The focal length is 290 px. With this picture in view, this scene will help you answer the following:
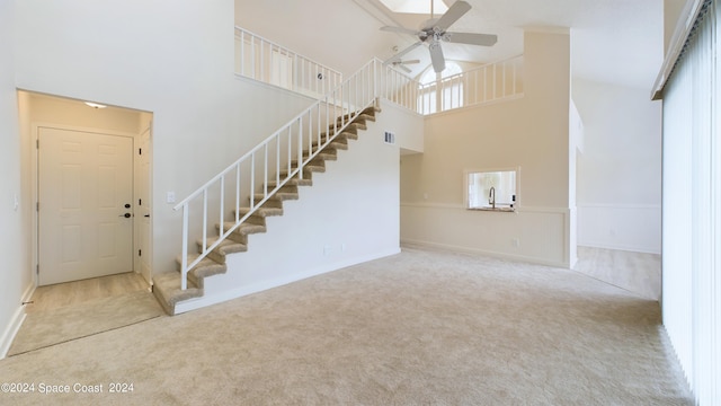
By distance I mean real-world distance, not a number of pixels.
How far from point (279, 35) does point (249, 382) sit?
577 cm

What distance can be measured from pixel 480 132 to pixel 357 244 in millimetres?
3243

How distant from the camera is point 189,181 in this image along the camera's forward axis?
3609mm

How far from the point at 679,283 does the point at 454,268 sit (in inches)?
102

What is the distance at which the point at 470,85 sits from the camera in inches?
285

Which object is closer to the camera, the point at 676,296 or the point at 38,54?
the point at 676,296

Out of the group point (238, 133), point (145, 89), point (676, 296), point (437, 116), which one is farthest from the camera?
point (437, 116)

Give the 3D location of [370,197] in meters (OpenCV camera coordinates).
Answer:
(0.17, -0.09, 5.03)

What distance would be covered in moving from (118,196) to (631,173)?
373 inches

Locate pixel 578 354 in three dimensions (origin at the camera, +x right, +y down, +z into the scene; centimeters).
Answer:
(157, 109, 208)

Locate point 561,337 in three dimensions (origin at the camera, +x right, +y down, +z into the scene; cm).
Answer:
(162, 109, 233)

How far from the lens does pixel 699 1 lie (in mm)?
1467

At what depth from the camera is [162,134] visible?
340 cm

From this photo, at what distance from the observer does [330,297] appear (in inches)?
128

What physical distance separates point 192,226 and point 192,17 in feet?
8.52

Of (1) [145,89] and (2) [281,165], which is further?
(2) [281,165]

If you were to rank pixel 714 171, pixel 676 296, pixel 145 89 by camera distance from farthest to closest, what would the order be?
pixel 145 89
pixel 676 296
pixel 714 171

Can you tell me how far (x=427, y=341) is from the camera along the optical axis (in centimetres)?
225

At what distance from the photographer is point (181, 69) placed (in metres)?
3.53

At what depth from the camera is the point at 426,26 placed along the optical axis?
351cm

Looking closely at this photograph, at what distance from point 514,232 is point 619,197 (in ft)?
10.3

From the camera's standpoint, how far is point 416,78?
8.57 m
